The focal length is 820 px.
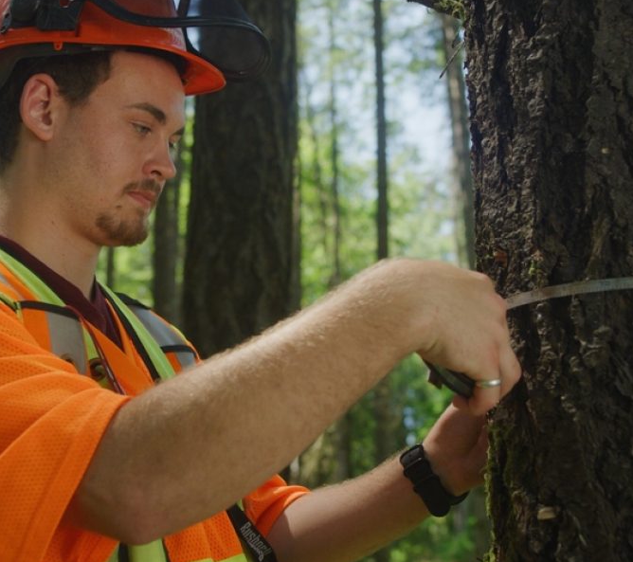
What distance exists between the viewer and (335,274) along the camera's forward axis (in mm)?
18172

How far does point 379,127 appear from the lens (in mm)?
11347

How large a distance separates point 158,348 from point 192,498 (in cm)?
96

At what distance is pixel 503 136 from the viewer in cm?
171

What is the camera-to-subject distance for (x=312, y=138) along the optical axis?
2296cm

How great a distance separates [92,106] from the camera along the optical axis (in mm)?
2038

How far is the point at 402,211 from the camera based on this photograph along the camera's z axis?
28.3m

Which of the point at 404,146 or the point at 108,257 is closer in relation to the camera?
the point at 108,257

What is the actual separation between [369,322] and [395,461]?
92 centimetres

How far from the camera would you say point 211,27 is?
2326 mm

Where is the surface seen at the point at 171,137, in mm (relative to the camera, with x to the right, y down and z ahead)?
(-382, -377, 2159)

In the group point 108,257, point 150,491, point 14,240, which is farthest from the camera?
point 108,257

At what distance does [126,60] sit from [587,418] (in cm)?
138

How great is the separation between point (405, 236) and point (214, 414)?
102 feet

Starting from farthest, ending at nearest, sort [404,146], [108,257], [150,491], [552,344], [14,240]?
1. [404,146]
2. [108,257]
3. [14,240]
4. [552,344]
5. [150,491]

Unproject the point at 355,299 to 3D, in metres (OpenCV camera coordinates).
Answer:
(0.07, 0.03, 1.37)

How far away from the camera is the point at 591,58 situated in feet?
5.14

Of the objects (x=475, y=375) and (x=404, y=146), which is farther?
(x=404, y=146)

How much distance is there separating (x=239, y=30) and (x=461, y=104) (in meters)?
12.3

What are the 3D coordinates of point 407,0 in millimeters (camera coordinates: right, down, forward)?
(253, -776, 2245)

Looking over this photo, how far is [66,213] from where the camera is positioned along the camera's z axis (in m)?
2.04

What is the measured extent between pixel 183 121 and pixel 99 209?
0.32 metres

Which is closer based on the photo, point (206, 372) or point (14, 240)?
point (206, 372)
